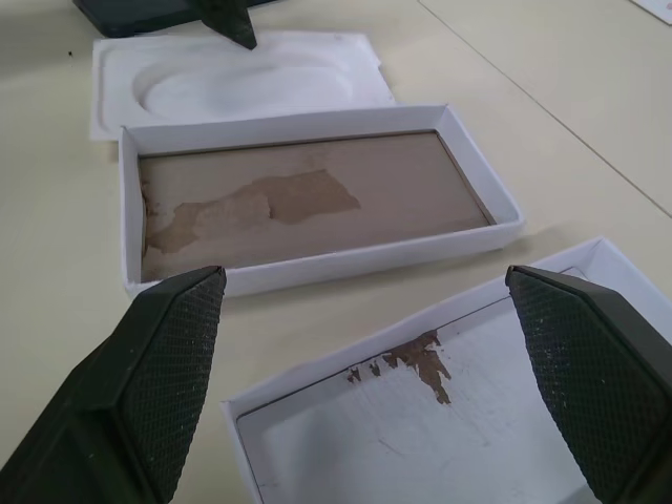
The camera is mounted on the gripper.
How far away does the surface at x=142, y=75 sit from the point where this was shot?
roughly 26.0cm
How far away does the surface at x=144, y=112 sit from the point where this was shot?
roughly 24.1cm
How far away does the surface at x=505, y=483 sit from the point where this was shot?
roughly 15.8cm
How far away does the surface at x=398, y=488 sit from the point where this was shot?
roughly 15.4cm
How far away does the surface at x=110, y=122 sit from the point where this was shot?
roughly 23.3cm
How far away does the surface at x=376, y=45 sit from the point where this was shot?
roughly 33.3cm
